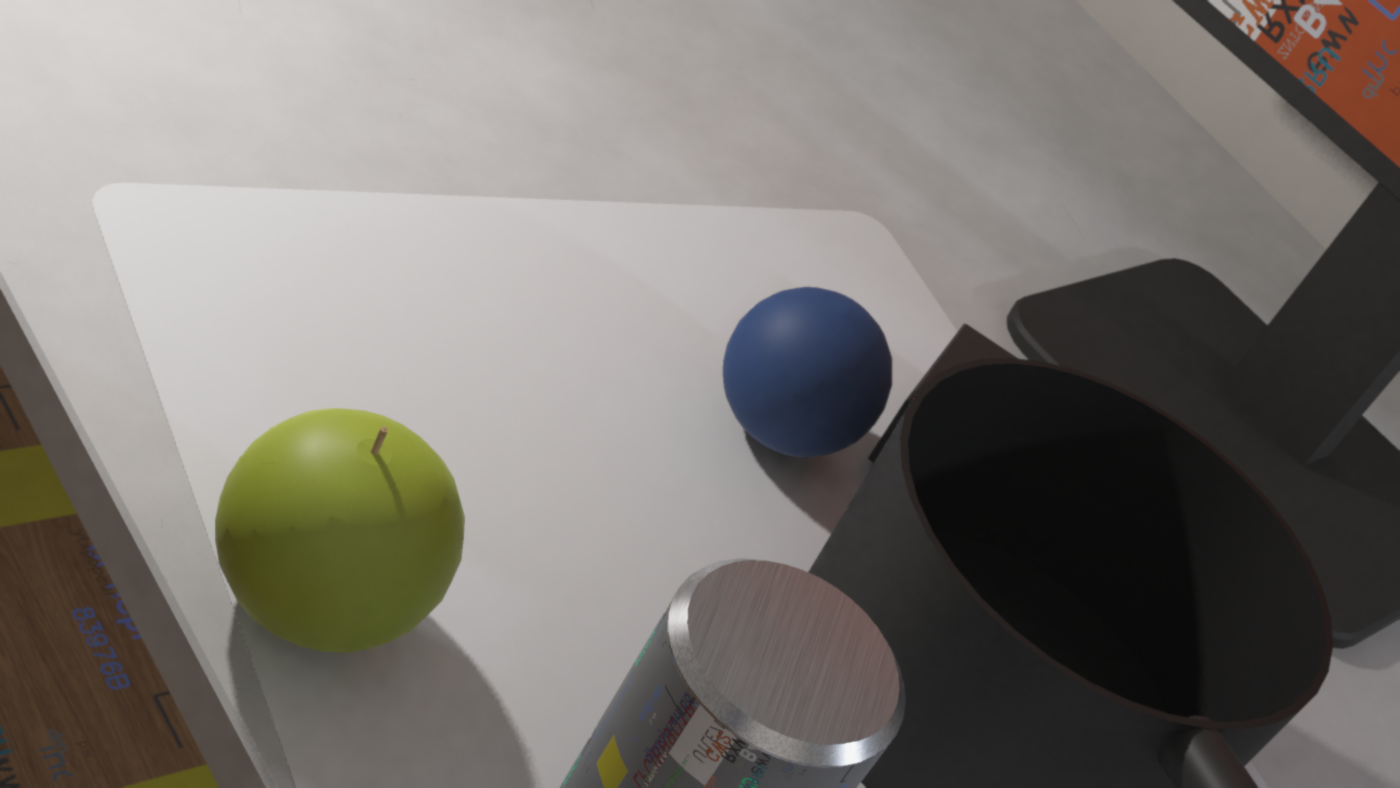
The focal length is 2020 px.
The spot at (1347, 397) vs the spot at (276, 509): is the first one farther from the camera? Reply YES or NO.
YES

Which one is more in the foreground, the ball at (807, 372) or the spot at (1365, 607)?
the ball at (807, 372)

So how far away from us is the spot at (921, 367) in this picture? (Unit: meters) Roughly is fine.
0.90 m

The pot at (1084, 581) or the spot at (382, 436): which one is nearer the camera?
the spot at (382, 436)

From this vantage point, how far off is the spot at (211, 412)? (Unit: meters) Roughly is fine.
0.70 m

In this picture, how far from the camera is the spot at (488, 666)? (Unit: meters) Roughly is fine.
0.67 m

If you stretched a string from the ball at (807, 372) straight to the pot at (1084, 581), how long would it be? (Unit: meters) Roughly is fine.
0.15 m

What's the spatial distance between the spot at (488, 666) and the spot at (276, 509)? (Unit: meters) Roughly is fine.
0.10 m

